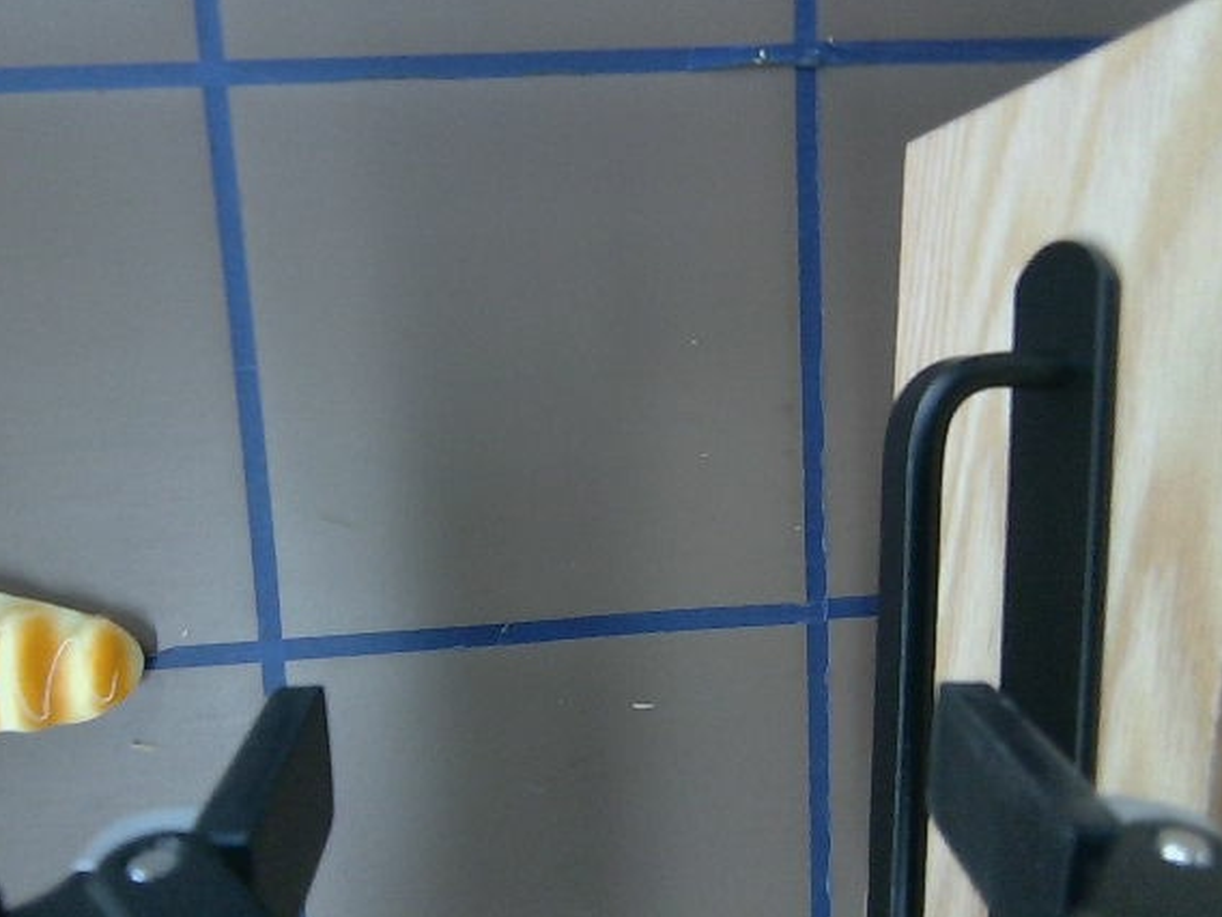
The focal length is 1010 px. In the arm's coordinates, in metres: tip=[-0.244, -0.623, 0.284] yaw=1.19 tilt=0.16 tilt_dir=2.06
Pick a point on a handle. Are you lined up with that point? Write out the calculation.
Handle: pixel (911, 664)
Going straight down, the gripper lands at: (535, 500)
Gap right in the picture ≈ 0.060 m
Gap up in the picture ≈ -0.004 m
Picture right, in the arm's axes = (cos(yaw), sin(yaw)) = (cos(1.19), sin(1.19)) = (0.372, 0.928)
Picture up, in the arm's axes = (-sin(yaw), cos(yaw)) = (-0.928, 0.372)
Move = gap right · picture right + gap up · picture up = 0.060 · (0.372, 0.928) + (-0.004) · (-0.928, 0.372) = (0.026, 0.054) m
New position = tip + move = (-0.244, -0.623) + (0.026, 0.054) = (-0.218, -0.569) m
Distance to move = √(0.026² + 0.054²) = 0.060 m
Lined up (within 0.02 m)? 0.060 ≥ 0.02, so no
